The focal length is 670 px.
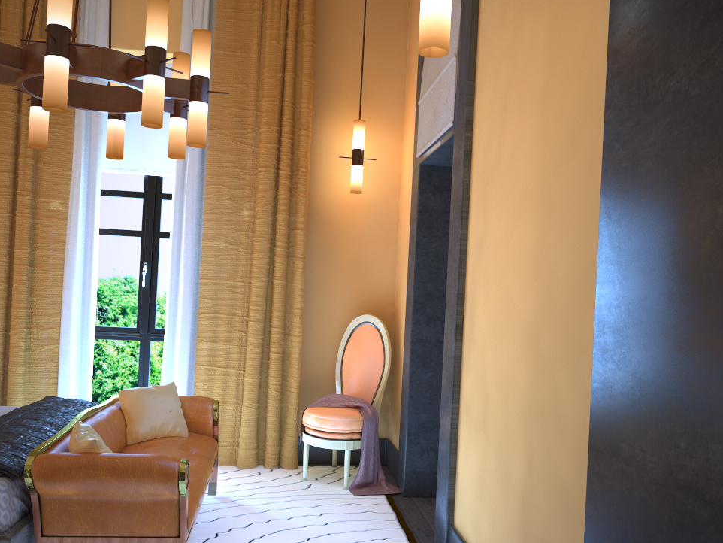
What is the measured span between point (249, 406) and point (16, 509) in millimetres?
2237

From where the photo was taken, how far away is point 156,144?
515 centimetres

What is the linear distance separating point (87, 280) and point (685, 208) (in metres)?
4.40

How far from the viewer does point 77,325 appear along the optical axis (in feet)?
15.5

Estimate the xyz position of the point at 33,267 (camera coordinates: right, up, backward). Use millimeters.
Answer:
(-2298, 28, -4659)

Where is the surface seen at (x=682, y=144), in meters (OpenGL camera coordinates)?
(0.56, 0.22, -1.18)

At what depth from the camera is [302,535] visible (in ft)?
11.4

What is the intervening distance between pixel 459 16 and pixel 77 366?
3469mm

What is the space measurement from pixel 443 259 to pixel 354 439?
1.33m

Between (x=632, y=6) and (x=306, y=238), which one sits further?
(x=306, y=238)

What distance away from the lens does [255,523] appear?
3643 millimetres

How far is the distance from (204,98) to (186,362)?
228 cm

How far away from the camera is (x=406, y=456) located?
4.29 m

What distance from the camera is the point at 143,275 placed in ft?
16.6

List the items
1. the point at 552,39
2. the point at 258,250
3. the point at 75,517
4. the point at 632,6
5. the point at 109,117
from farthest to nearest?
1. the point at 258,250
2. the point at 109,117
3. the point at 75,517
4. the point at 552,39
5. the point at 632,6

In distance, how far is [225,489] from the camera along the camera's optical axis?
4.22 m

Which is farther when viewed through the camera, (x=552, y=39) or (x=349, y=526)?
(x=349, y=526)

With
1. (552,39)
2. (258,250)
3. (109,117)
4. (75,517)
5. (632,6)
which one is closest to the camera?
(632,6)

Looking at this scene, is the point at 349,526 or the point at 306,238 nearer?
the point at 349,526

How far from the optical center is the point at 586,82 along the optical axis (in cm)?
207

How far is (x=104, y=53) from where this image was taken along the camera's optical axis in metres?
2.79

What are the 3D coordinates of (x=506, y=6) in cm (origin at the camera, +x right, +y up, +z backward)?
(62, 113, -289)

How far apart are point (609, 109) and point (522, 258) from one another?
1.12 m
